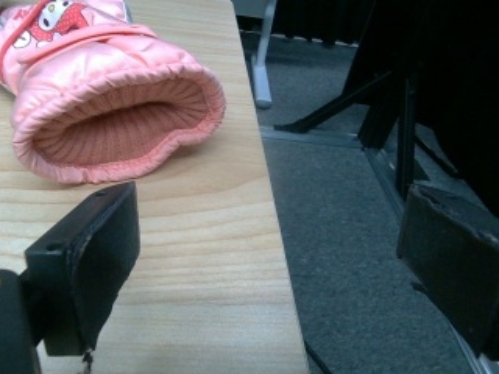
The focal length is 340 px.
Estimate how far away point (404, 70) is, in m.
1.073
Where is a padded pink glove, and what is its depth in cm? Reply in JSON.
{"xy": [119, 98], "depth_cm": 14.7}
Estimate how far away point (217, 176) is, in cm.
18.4
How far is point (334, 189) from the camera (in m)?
1.133
